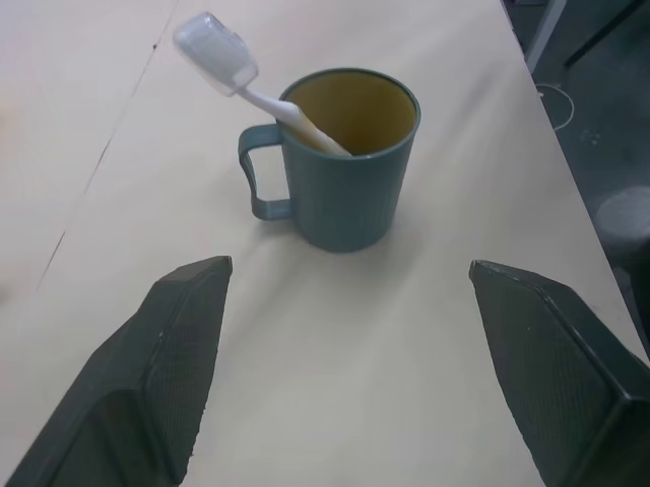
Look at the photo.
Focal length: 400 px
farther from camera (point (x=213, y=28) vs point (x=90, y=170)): point (x=90, y=170)
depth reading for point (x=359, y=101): 24.9 cm
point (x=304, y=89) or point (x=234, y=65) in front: point (x=234, y=65)
